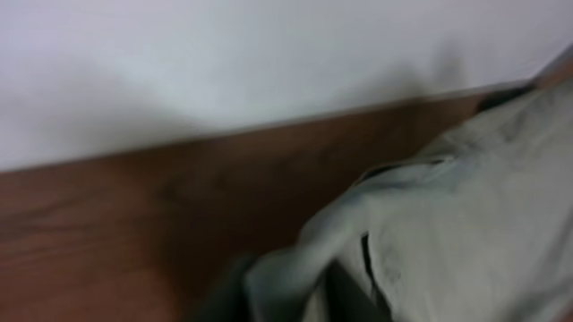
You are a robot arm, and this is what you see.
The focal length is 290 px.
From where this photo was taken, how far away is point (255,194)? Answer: 50.6 cm
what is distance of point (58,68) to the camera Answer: 34.2 cm
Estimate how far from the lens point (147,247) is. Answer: 42.3 cm
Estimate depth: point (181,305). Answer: 39.2 cm
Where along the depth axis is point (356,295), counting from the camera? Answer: 6.3 cm
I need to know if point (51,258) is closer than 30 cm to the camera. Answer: no
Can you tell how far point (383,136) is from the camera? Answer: 65.0 cm
